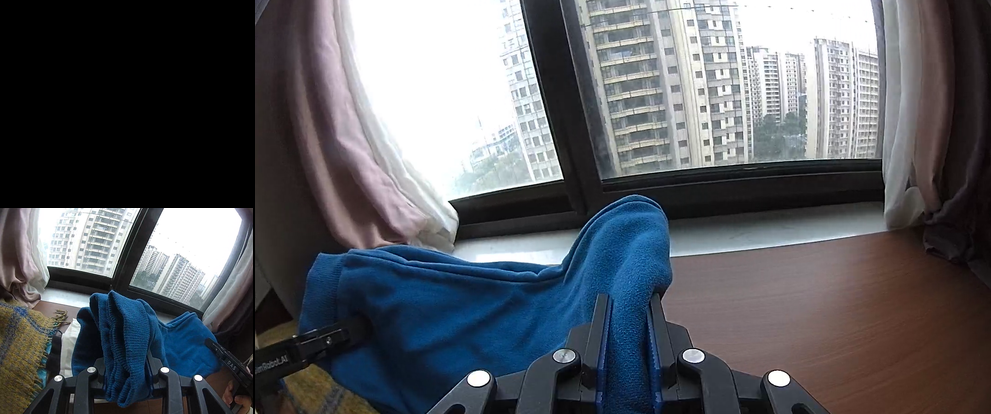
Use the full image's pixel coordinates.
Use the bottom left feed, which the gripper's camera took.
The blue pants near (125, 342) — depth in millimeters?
~71 millimeters

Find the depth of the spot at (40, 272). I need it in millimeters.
~395 millimeters

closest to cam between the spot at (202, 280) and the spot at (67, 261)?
the spot at (67, 261)

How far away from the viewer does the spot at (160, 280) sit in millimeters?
~617 millimeters

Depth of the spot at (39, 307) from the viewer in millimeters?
~371 millimeters

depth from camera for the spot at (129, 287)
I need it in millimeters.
~579 millimeters

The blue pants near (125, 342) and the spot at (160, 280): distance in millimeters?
~613 millimeters

